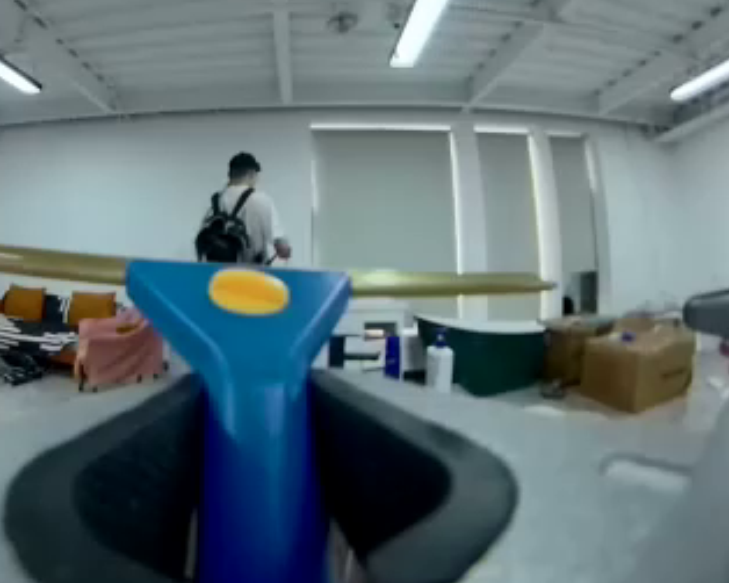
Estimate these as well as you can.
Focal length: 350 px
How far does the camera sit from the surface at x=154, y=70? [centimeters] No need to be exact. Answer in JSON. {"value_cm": 233}
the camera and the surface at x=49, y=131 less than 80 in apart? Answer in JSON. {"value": false}
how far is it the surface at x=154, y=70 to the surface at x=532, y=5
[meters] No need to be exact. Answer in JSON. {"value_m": 3.22}
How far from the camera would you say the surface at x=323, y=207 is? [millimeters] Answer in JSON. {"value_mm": 3523}
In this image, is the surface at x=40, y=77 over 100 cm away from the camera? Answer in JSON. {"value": true}
